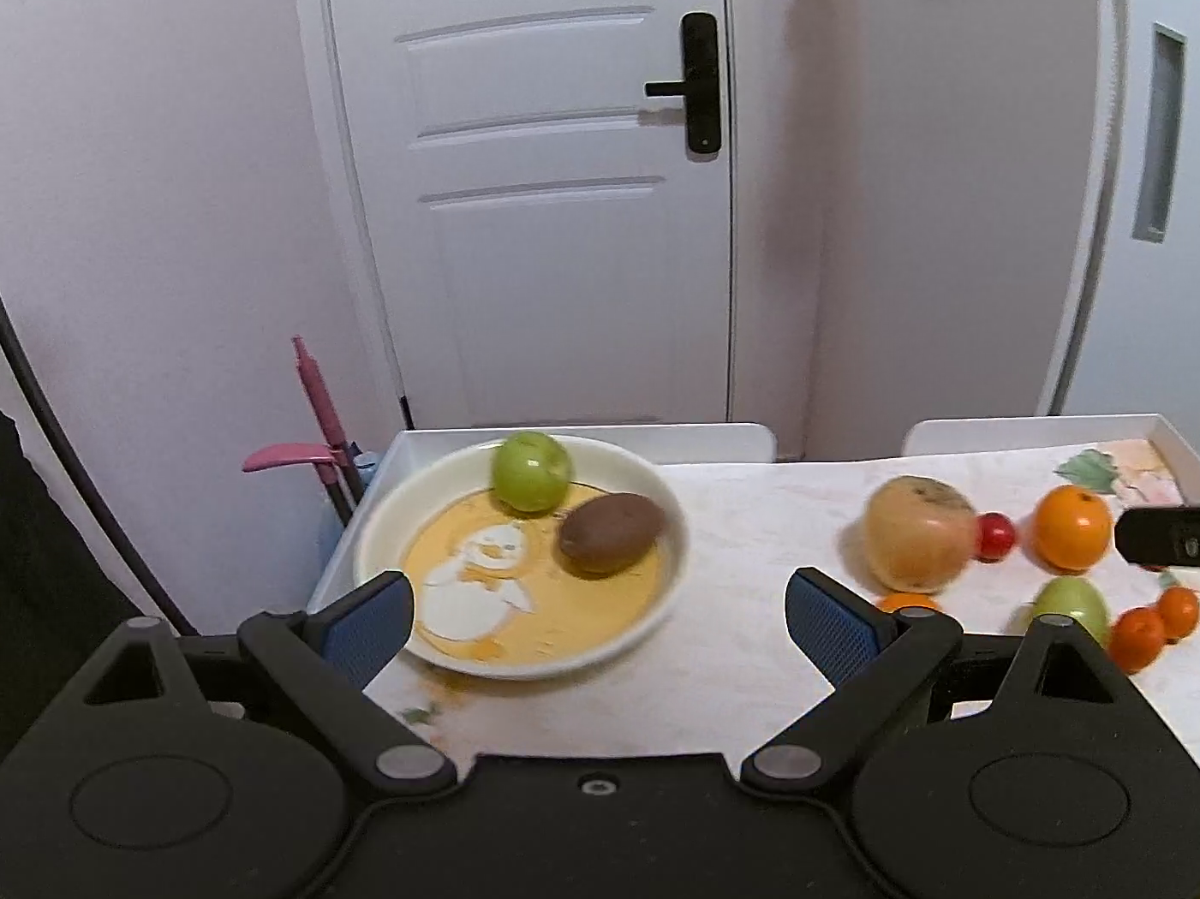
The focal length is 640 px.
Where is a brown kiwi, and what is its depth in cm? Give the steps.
Position in the image: (611, 532)
Edges: (558, 551), (667, 515)
Apparent size = √((667 − 558)² + (551 − 515)²) = 115 px
Actual size ≈ 6.9 cm
Distance from the camera = focal length × actual size ÷ apparent size = 640 × 6.9 ÷ 115 = 38.4 cm
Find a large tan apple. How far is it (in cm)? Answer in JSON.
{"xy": [917, 534], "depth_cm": 31.8}
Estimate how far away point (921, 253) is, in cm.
75.5
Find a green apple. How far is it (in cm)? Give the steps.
Position in the image: (529, 472)
Edges: (532, 431), (532, 516)
Apparent size = 516 − 431 = 85 px
Actual size ≈ 5.5 cm
Distance from the camera = focal length × actual size ÷ apparent size = 640 × 5.5 ÷ 85 = 41.4 cm
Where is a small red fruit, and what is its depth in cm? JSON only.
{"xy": [996, 536], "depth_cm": 35.2}
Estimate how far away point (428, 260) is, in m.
1.274
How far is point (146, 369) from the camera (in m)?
0.689
